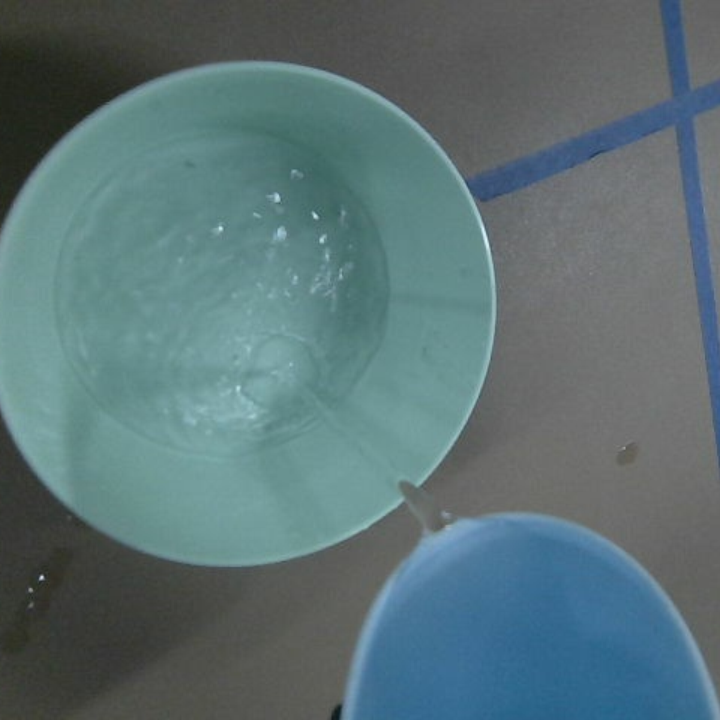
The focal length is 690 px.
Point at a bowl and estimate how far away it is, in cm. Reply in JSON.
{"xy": [239, 318], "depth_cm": 20.2}
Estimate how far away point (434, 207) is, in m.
0.19
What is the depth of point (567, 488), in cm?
29.1
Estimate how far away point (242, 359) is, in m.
0.20
